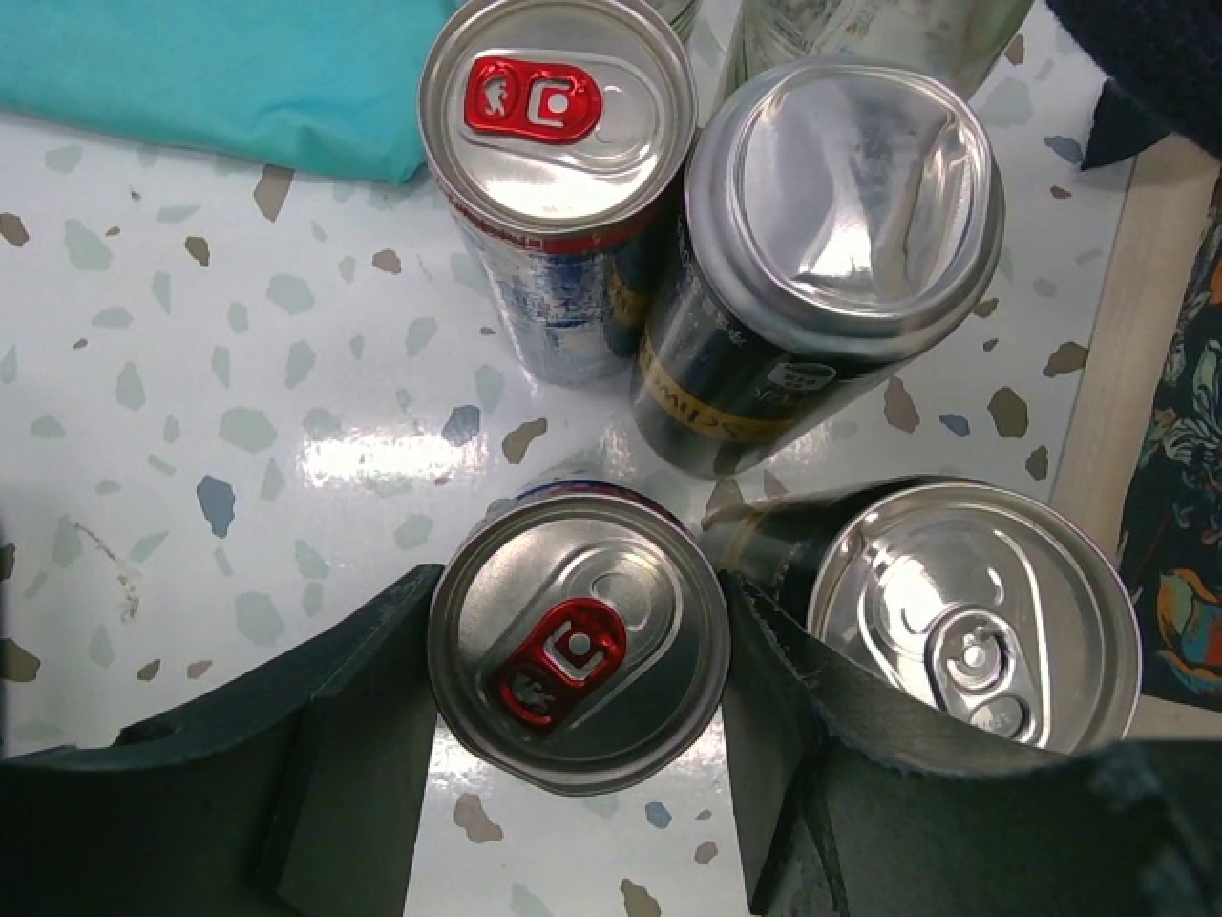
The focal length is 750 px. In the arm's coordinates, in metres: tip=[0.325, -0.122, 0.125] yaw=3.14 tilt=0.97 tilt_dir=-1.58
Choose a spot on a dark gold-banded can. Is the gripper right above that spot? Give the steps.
Dark gold-banded can: pixel (841, 191)
Going straight down, the gripper lands at: (582, 587)
Offset right in the image ≈ 0.042 m
Offset up in the image ≈ 0.064 m
Image right, in the arm's axes = (cos(yaw), sin(yaw)) = (cos(3.14), sin(3.14)) = (-1.000, 0.002)
Image up, in the arm's axes = (-sin(yaw), cos(yaw)) = (-0.002, -1.000)
Move = offset right × image right + offset up × image up = 0.042 × (-1.000, 0.002) + 0.064 × (-0.002, -1.000) = (-0.042, -0.064) m
New position = tip + move = (0.325, -0.122) + (-0.042, -0.064) = (0.283, -0.186) m
Length of the move = √((-0.042)² + (-0.064)²) = 0.077 m
Lined up (within 0.02 m)? 0.077 ≥ 0.02, so no
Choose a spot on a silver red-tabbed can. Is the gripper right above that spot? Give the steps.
Silver red-tabbed can: pixel (573, 660)
Going straight down, the gripper lands at: (582, 587)
Offset right in the image ≈ -0.001 m
Offset up in the image ≈ -0.011 m
Image right, in the arm's axes = (cos(yaw), sin(yaw)) = (cos(3.14), sin(3.14)) = (-1.000, 0.002)
Image up, in the arm's axes = (-sin(yaw), cos(yaw)) = (-0.002, -1.000)
Move = offset right × image right + offset up × image up = -0.001 × (-1.000, 0.002) + (-0.011) × (-0.002, -1.000) = (0.001, 0.011) m
New position = tip + move = (0.325, -0.122) + (0.001, 0.011) = (0.326, -0.111) m
Length of the move = √(0.001² + 0.011²) = 0.011 m
Lined up (within 0.02 m)? 0.011 < 0.02, so yes
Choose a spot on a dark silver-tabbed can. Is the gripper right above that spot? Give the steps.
Dark silver-tabbed can: pixel (965, 640)
Going straight down, the gripper lands at: (582, 587)
Offset right in the image ≈ 0.061 m
Offset up in the image ≈ -0.008 m
Image right, in the arm's axes = (cos(yaw), sin(yaw)) = (cos(3.14), sin(3.14)) = (-1.000, 0.002)
Image up, in the arm's axes = (-sin(yaw), cos(yaw)) = (-0.002, -1.000)
Move = offset right × image right + offset up × image up = 0.061 × (-1.000, 0.002) + (-0.008) × (-0.002, -1.000) = (-0.061, 0.008) m
New position = tip + move = (0.325, -0.122) + (-0.061, 0.008) = (0.264, -0.114) m
Length of the move = √((-0.061)² + 0.008²) = 0.062 m
Lined up (within 0.02 m)? 0.062 ≥ 0.02, so no
